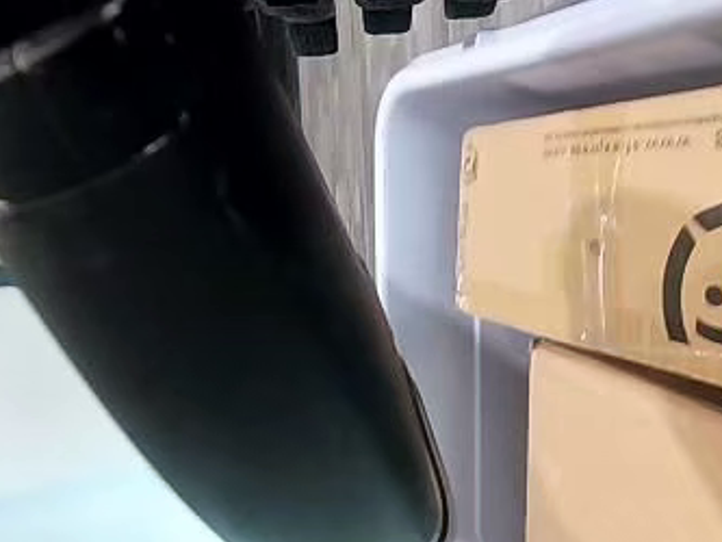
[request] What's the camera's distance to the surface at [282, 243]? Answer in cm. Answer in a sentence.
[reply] Measured from the camera, the surface at [282, 243] is 6.7 centimetres away.
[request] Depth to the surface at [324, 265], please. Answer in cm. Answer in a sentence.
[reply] Looking through the camera, the surface at [324, 265] is about 7.3 centimetres away.
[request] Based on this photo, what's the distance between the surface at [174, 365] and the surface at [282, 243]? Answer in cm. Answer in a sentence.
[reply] The real-world distance between the surface at [174, 365] and the surface at [282, 243] is approximately 1.7 centimetres.
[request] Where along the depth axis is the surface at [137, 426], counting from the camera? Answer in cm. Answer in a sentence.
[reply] The range from the camera to the surface at [137, 426] is 7.5 centimetres.
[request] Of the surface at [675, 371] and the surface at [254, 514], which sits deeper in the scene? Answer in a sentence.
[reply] As for the surface at [675, 371] and the surface at [254, 514], the farther away is the surface at [675, 371].
